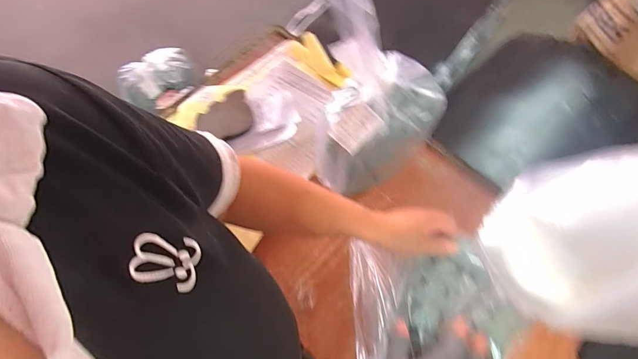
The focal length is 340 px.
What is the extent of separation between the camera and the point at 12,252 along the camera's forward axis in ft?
0.438

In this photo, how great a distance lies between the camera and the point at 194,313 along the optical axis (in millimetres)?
202

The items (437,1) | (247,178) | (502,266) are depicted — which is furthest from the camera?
(437,1)

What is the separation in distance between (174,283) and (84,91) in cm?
12.8

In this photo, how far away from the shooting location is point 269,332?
0.242 meters

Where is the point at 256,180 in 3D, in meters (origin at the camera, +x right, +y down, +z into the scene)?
(-0.070, 0.000, 0.386)

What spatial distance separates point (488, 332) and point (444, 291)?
0.198ft

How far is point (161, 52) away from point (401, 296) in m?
1.376

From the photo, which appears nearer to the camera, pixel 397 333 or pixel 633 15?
pixel 397 333

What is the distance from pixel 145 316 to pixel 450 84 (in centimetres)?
136.4

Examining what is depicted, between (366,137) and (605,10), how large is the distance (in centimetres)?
134.5

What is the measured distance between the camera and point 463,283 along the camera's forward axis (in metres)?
0.411

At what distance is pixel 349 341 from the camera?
57.9 centimetres

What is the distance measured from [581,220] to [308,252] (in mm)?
463

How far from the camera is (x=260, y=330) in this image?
0.235 metres

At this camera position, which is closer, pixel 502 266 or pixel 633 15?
pixel 502 266

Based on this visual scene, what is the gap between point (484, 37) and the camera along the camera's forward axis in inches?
51.73

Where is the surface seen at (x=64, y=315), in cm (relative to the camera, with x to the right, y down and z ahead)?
(-10.3, 5.5, 13.9)

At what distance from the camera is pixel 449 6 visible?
1465 mm

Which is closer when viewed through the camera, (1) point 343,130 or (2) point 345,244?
(1) point 343,130

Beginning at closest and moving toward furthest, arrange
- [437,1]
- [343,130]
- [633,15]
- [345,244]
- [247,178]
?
[247,178]
[343,130]
[345,244]
[633,15]
[437,1]

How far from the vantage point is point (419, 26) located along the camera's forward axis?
1.522 metres

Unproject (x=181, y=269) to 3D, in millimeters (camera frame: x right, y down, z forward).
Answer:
(-82, 53, 205)
